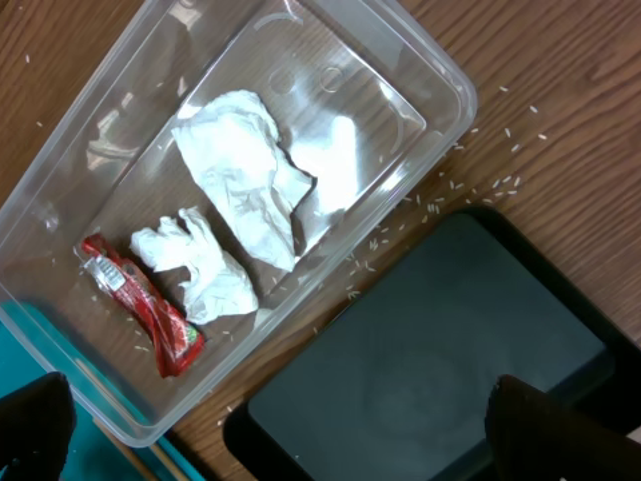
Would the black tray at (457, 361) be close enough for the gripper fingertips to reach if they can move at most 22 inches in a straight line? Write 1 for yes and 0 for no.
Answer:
1
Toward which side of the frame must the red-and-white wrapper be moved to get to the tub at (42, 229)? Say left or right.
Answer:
Left
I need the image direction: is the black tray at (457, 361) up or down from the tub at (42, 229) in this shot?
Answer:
Down
